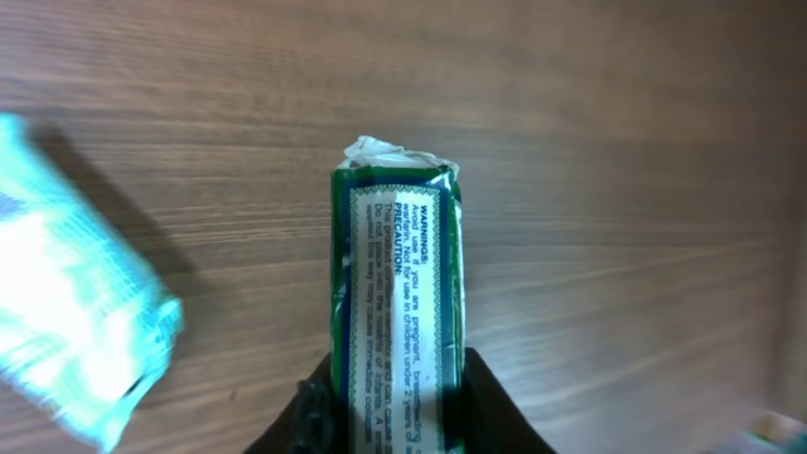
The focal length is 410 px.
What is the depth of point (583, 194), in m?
0.349
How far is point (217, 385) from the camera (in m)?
0.228
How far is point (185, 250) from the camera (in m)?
0.211
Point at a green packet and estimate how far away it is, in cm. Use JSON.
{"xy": [396, 259], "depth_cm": 7.5}
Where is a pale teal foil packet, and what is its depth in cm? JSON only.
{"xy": [91, 313], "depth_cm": 16.5}
